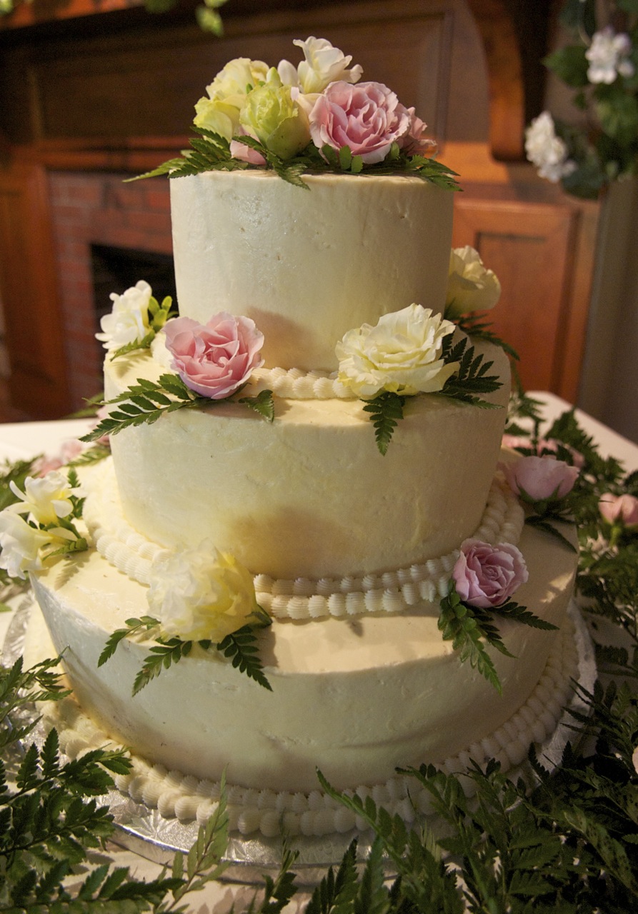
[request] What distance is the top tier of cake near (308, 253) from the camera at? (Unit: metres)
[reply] 0.610 metres.
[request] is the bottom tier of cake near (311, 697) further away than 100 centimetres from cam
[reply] No.
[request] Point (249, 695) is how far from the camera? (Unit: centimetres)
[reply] 61.0 centimetres.
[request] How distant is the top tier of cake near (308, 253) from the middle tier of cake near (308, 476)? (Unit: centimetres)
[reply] 13.2 centimetres.
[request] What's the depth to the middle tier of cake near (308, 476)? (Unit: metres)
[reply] 0.609 metres.
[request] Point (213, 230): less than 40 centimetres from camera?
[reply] No.
